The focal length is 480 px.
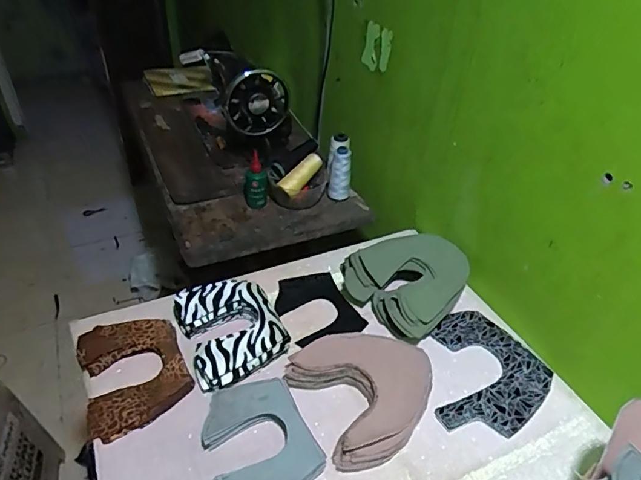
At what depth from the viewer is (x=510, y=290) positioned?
72.6cm

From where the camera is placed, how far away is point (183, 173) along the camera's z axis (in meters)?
1.009

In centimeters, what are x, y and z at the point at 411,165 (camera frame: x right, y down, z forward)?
(16.9, -13.7, 88.6)

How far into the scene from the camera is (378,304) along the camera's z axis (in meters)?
0.738

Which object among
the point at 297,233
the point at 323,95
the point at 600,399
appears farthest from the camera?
the point at 323,95

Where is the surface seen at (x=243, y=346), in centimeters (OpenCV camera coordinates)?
(-10.5, 14.5, 64.8)

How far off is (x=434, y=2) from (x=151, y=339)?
66.7 cm

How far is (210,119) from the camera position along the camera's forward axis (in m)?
1.214

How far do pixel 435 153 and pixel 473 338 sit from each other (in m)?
0.311

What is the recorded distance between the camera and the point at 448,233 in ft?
2.742

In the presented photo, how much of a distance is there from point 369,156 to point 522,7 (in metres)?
0.480

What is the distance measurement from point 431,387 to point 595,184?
0.319m

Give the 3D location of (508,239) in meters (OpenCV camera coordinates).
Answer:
(0.282, -0.001, 0.723)

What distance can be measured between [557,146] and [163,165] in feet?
2.436

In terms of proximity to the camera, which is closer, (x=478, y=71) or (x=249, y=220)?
(x=478, y=71)

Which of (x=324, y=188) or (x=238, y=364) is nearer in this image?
(x=238, y=364)

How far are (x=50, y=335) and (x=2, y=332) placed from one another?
0.503 feet

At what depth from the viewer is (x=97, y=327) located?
0.678m

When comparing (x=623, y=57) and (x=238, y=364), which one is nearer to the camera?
(x=623, y=57)

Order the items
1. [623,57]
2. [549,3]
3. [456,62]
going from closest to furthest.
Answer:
1. [623,57]
2. [549,3]
3. [456,62]

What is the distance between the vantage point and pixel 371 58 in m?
0.904

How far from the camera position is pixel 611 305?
0.582 m

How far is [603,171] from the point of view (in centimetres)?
55.2
